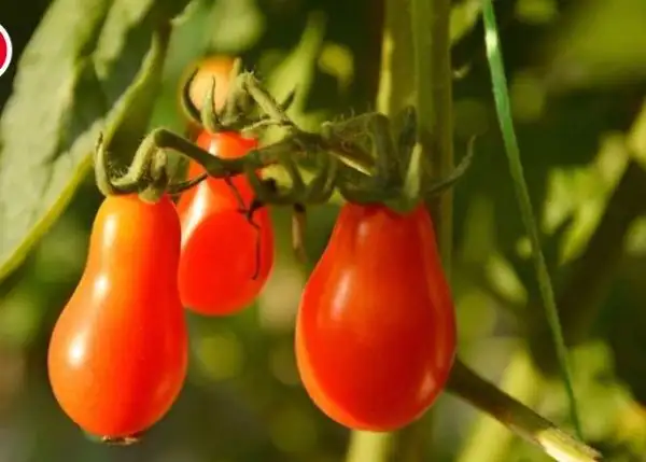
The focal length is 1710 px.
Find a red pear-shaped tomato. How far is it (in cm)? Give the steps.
Pixel: (123, 322)
Opposite edges: (106, 436), (142, 201)
Size in pixels = √((142 - 106)² + (436 - 201)²) = 238 px
Real size ≈ 4.5 cm
Depth = focal length · real size / size in pixels = 1710 · 4.5 / 238 = 32.3 cm
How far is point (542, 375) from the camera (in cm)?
38.1
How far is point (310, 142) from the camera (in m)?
0.313
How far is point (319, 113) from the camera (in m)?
0.399
